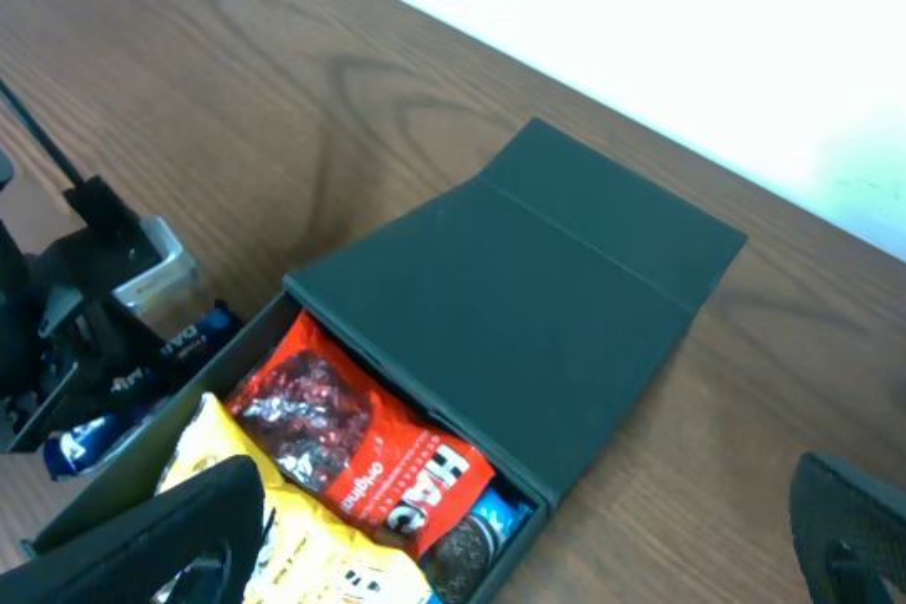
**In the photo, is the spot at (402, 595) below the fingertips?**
Yes.

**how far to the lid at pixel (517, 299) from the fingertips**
~25.8 cm.

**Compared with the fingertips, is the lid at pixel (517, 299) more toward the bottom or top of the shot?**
Top.

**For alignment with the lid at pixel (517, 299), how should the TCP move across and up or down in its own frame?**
Left: 0.2 cm, down: 7.5 cm.

